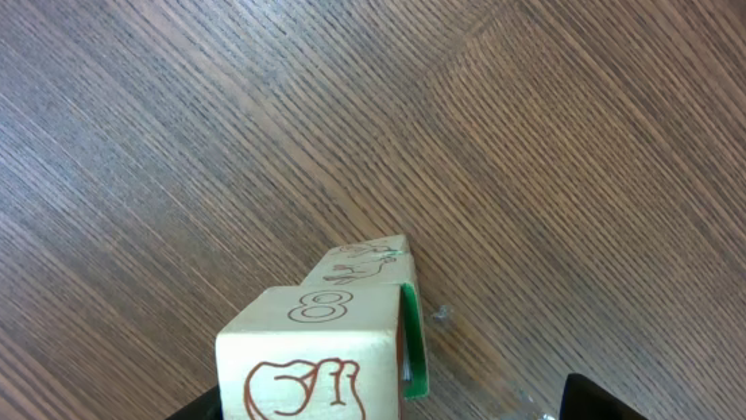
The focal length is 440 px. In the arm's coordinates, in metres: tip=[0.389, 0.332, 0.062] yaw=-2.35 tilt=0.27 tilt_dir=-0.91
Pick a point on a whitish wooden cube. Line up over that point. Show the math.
Whitish wooden cube: pixel (310, 343)
Going straight down, the gripper lands at: (409, 394)
Gap right in the image ≈ -0.017 m
Gap up in the image ≈ 0.020 m
Image right, in the arm's axes = (cos(yaw), sin(yaw)) = (cos(-2.35), sin(-2.35)) = (-0.703, -0.711)
Image up, in the arm's axes = (-sin(yaw), cos(yaw)) = (0.711, -0.703)
Move = gap right · image right + gap up · image up = -0.017 · (-0.703, -0.711) + 0.020 · (0.711, -0.703) = (0.026, -0.002) m
Target = tip + move = (0.389, 0.332) + (0.026, -0.002) = (0.415, 0.330) m
Length of the move = √(0.026² + (-0.002)²) = 0.026 m
Lined up to begin with (within 0.02 m)? 0.026 ≥ 0.02, so no
